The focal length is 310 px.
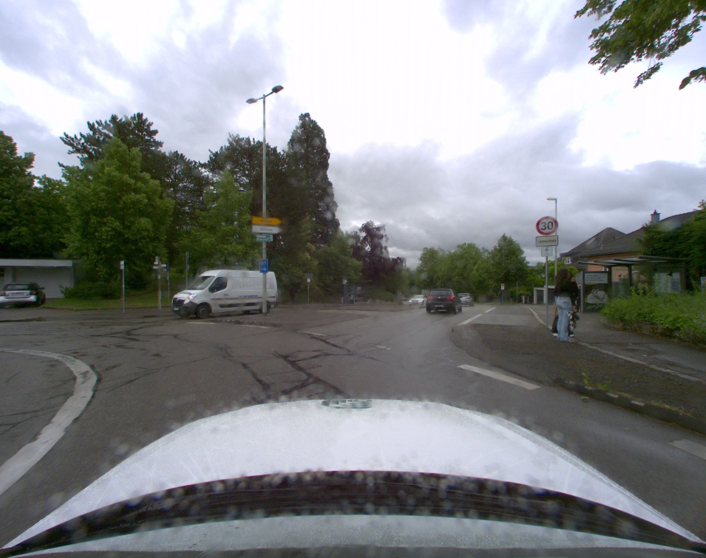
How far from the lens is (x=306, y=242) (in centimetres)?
3143

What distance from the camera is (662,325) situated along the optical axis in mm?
7303

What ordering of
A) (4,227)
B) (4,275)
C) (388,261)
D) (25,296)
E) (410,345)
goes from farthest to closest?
(388,261), (4,227), (4,275), (25,296), (410,345)

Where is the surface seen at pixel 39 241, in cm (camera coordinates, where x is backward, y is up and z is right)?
(-3428, 425, -3571)

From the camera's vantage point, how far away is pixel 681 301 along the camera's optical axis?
729 centimetres

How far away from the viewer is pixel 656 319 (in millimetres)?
7558

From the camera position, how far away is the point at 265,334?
9.42 m

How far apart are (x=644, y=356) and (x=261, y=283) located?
15576 millimetres

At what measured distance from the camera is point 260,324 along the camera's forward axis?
11994mm

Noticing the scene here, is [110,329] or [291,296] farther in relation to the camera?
[291,296]

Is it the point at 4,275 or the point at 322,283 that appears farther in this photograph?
the point at 322,283

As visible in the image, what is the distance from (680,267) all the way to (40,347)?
22734mm

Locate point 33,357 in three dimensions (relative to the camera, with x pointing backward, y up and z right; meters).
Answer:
(-6.43, -1.65, -6.86)

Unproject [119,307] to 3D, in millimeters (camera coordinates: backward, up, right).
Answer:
(-19024, -1769, -14630)

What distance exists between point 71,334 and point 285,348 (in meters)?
7.88

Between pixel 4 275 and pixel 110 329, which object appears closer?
pixel 110 329

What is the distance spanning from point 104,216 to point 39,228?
87.7ft

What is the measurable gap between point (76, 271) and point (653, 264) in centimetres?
3945

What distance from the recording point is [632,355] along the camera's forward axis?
598 centimetres

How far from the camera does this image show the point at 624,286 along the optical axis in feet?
58.2

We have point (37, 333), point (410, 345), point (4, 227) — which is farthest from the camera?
point (4, 227)

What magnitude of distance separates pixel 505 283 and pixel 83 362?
53249 mm

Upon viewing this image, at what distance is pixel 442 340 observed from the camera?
8.27 meters
